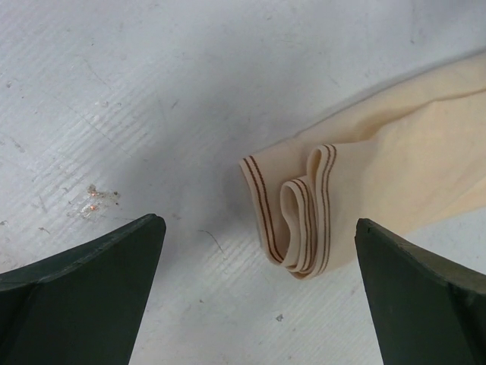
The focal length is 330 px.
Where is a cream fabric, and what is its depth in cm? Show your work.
Location: (457, 142)
Edges: (406, 81), (454, 214)
Span in pixels = √((454 - 406)² + (214 - 81)²) = 141 px
Physical span ≈ 9.6 cm
Depth = focal length · physical span / span in pixels = 330 · 9.6 / 141 = 22.5 cm
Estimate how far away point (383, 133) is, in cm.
18.8
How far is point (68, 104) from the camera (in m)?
0.155
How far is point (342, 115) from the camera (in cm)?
19.5
